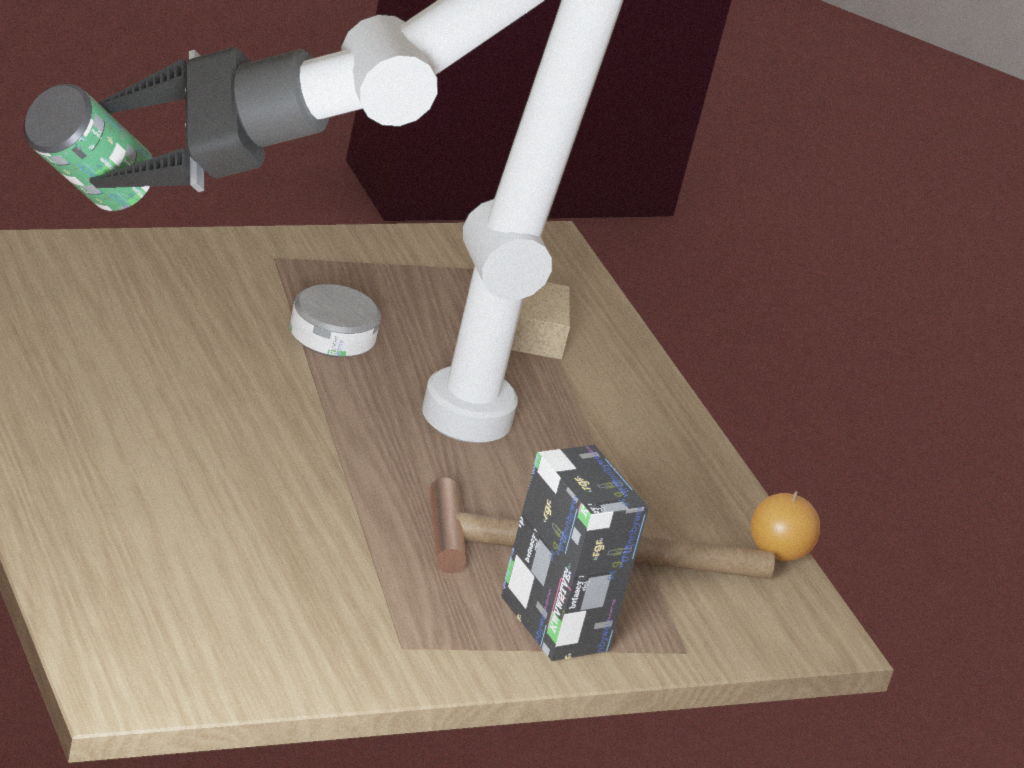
the point at column 180, row 74 observed depth = 9 ft
the hammer at column 506, row 529 distance to camera = 9 ft
distance camera to the can at column 335, row 320 = 10 ft
sensor-to-box at column 574, row 552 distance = 9 ft
the point at column 375, row 316 distance from viewpoint = 10 ft
farther target (the point at column 878, row 738, the point at column 394, row 687) = The point at column 878, row 738
distance from camera to the point at column 700, row 473 = 10 ft
